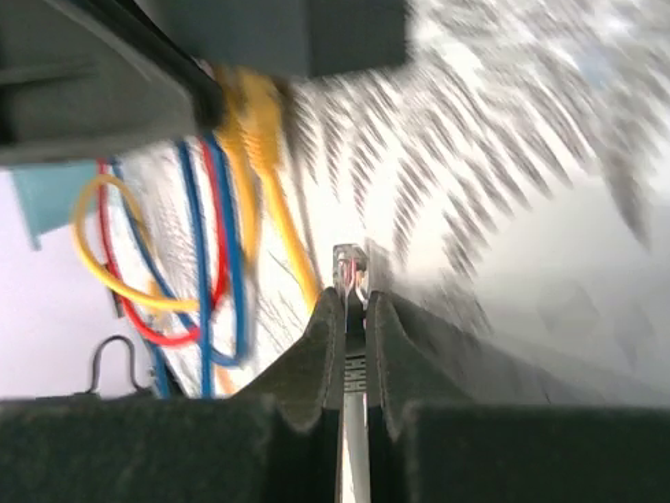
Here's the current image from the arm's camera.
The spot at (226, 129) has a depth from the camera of 165 mm.
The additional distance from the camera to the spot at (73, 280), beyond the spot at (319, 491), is 741 mm.
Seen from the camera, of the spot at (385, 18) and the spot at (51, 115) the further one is the spot at (51, 115).
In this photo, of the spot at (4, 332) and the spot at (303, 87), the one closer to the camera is the spot at (303, 87).
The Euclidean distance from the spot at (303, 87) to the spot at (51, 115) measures 73 mm.
